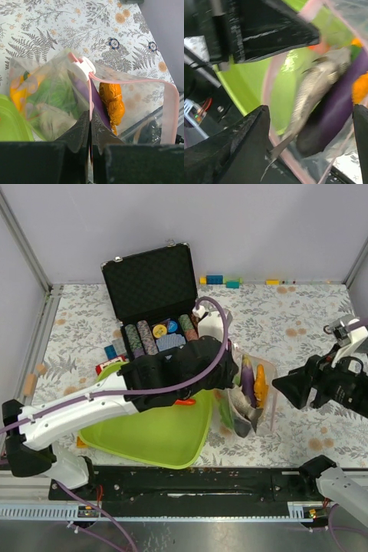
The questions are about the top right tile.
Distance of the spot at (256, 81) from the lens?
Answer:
Approximately 25.7 in.
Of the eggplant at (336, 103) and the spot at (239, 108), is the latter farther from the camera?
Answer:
Yes.
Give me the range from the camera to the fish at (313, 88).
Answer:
Approximately 10.8 in.
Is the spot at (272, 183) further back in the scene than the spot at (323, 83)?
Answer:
Yes.
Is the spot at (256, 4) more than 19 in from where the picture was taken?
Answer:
No.
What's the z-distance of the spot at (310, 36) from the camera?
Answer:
Approximately 9.3 in.
